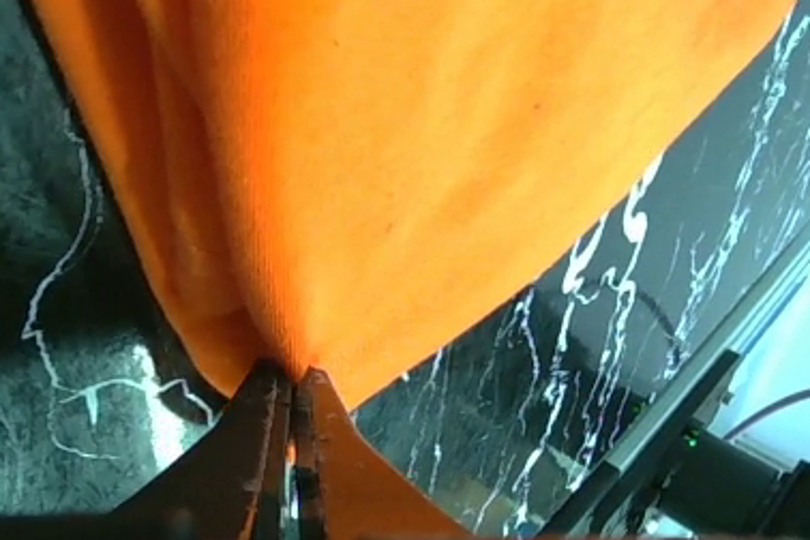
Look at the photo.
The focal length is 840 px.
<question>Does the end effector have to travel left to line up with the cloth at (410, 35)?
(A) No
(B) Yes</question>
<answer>(A)</answer>
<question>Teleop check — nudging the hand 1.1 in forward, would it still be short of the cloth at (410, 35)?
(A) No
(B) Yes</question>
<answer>(B)</answer>
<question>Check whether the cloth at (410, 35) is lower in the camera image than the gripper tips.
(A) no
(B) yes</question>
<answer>(A)</answer>
